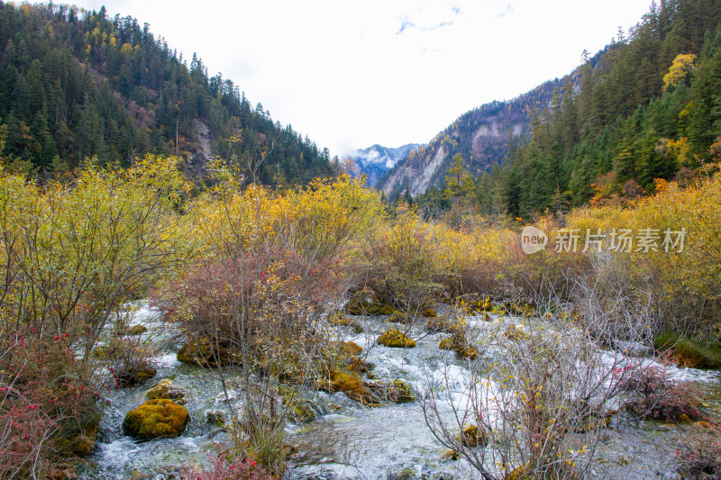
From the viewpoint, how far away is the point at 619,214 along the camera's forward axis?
23.4 metres

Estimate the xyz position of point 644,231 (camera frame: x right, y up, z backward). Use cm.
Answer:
(1160, 33, -1452)

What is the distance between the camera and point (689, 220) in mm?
11727

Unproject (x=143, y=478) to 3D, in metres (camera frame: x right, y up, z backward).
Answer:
(-3.44, -3.79, -5.65)

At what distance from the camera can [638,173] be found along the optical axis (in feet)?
124

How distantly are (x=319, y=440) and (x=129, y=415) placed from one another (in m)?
3.80

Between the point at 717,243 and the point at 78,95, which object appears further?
the point at 78,95

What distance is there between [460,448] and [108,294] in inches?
294

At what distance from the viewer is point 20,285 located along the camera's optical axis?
6676mm

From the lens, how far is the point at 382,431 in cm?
741

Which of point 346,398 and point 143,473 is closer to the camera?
point 143,473

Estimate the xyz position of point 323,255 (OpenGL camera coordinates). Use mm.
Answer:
(-1513, -635, -14758)

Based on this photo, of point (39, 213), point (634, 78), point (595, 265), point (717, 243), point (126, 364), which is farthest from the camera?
point (634, 78)

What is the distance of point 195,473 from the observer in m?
5.08

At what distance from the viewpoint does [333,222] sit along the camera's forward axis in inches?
603

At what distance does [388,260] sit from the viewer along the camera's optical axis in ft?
55.3

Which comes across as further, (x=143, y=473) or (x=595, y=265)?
(x=595, y=265)

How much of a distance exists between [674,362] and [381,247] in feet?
37.2

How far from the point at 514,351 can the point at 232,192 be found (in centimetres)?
601

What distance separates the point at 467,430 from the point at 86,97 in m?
88.8

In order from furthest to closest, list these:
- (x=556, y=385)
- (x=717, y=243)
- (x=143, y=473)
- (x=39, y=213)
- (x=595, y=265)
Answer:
1. (x=595, y=265)
2. (x=717, y=243)
3. (x=39, y=213)
4. (x=143, y=473)
5. (x=556, y=385)

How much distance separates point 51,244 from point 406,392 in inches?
337

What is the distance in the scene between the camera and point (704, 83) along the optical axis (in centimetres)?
3572
